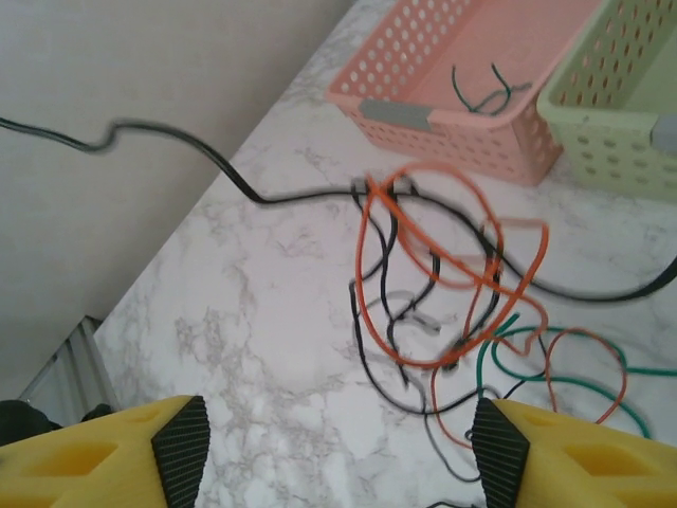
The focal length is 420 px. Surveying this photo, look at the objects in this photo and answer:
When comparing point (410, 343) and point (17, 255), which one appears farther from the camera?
point (17, 255)

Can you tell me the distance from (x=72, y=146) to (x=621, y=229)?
63.2 centimetres

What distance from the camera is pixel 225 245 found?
525mm

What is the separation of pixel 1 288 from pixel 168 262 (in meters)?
0.227

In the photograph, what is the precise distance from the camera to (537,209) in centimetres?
30.5

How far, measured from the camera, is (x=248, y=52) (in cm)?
66.8

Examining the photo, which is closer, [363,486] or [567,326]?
[567,326]

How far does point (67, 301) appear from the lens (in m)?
0.625

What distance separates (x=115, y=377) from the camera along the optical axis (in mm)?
512

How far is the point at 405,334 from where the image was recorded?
0.315 m

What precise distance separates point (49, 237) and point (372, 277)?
0.490 metres

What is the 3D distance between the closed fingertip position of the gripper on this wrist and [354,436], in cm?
22.2

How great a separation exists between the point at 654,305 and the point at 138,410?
0.266 meters

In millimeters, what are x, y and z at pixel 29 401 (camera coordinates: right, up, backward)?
(-453, -211, -606)

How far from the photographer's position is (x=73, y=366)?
23.11 inches

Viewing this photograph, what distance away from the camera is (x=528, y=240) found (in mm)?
297

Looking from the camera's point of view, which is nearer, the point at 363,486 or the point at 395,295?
the point at 363,486

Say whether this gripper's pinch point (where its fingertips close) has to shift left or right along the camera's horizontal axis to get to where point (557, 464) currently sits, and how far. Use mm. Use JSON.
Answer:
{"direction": "right", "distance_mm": 34}

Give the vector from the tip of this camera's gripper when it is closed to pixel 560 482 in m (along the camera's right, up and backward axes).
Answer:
(0.033, 0.001, 0.030)

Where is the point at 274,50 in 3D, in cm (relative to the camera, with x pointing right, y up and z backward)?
(-10.7, 34.6, -69.4)

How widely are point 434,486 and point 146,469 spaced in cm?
22.5

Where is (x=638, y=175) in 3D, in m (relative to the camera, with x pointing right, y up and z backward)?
(0.177, 0.049, -0.245)

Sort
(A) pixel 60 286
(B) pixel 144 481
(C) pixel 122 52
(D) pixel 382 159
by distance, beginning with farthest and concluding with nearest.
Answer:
(A) pixel 60 286, (C) pixel 122 52, (D) pixel 382 159, (B) pixel 144 481

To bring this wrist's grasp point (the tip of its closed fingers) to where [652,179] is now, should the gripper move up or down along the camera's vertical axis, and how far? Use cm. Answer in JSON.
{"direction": "up", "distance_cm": 8.1}

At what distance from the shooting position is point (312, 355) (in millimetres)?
355

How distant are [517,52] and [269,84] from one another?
17.10 inches

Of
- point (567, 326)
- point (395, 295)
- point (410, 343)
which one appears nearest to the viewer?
point (567, 326)
